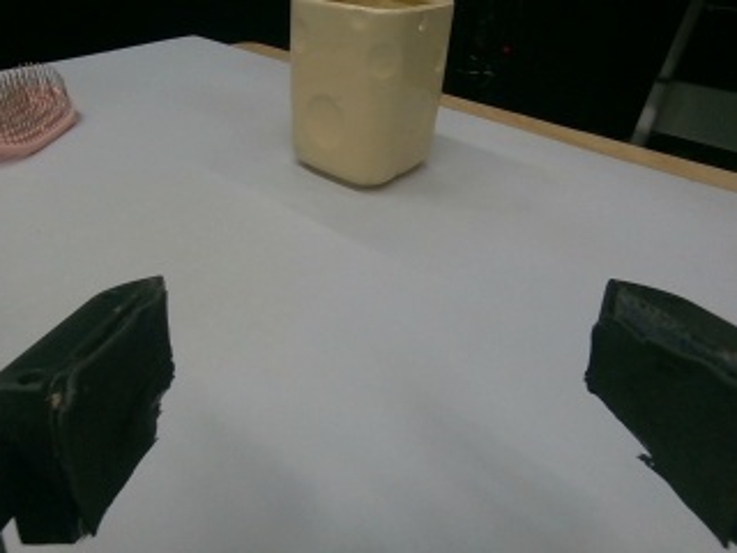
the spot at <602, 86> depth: 62.1 inches.
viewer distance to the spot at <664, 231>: 12.6 inches.
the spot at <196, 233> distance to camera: 11.0 inches.
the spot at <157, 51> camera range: 22.7 inches.
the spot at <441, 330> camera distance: 9.2 inches.
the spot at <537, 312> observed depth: 9.8 inches.
